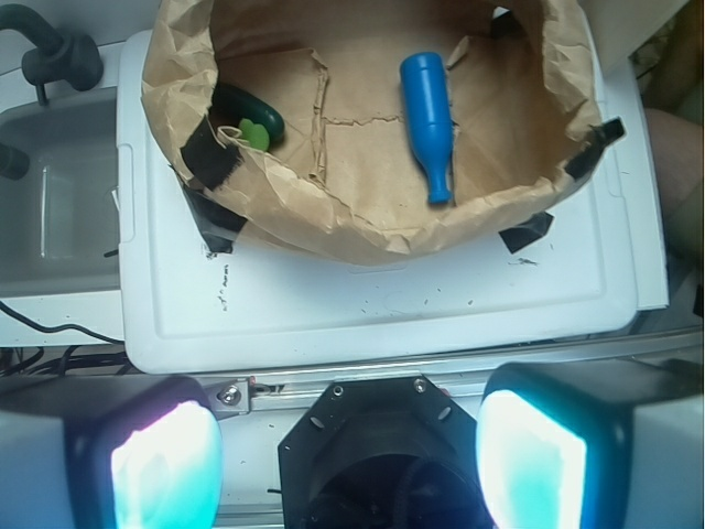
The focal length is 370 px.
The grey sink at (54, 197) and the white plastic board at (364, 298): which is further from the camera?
the grey sink
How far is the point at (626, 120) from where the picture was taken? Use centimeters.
29.0 centimeters
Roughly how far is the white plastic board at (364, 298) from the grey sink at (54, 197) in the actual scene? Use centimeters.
36.0 centimeters
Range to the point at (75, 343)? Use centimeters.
30.5 centimeters
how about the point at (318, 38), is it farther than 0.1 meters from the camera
yes
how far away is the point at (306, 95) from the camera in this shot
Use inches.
11.6 inches
